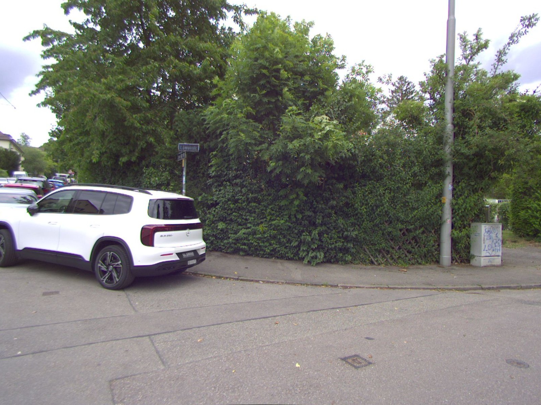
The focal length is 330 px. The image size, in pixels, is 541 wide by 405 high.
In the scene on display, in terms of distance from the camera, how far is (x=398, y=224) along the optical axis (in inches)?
344

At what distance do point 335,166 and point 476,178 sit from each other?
392cm

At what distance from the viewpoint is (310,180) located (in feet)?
28.2

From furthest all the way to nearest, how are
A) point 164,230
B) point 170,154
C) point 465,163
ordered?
point 170,154 → point 465,163 → point 164,230

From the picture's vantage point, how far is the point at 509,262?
29.3 feet

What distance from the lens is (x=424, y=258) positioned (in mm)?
8770

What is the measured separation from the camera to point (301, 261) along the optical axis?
26.2 ft

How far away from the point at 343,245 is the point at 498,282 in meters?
3.31

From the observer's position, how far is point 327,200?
27.4ft

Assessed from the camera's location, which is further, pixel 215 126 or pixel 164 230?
pixel 215 126

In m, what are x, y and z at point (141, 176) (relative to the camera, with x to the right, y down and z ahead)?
(-3.83, -0.76, 9.85)

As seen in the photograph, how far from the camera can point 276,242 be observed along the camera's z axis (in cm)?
856

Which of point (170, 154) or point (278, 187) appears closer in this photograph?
point (278, 187)

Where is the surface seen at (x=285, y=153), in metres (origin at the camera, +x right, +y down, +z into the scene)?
(0.34, -1.10, 7.74)

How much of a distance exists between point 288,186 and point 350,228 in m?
1.86

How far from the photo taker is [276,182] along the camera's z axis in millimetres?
8656

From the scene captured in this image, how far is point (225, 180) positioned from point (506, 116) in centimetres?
687

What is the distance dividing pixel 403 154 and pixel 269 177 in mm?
3412

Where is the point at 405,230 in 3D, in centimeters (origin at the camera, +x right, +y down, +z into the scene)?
(344, 68, 857)

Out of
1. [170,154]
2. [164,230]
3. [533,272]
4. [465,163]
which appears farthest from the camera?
[170,154]

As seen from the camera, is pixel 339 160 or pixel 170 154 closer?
pixel 339 160

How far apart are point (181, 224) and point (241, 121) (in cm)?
277

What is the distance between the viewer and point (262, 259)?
7.92 m
